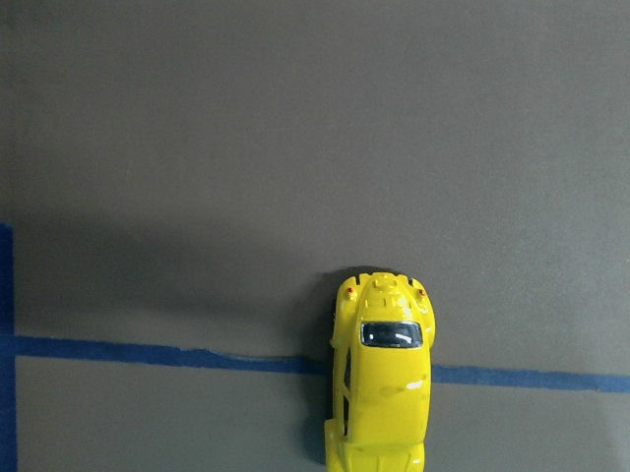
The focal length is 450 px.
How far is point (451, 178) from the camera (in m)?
0.217
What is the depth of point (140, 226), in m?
0.213
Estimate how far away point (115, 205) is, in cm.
21.1
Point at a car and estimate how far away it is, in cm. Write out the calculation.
Location: (384, 331)
Edges: (333, 370), (430, 377)
Size in pixels = √((430 − 333)² + (377 − 370)²) = 97 px
Physical size ≈ 4.4 cm
Distance from the camera = focal length × physical size ÷ size in pixels = 450 × 4.4 ÷ 97 = 20.4 cm
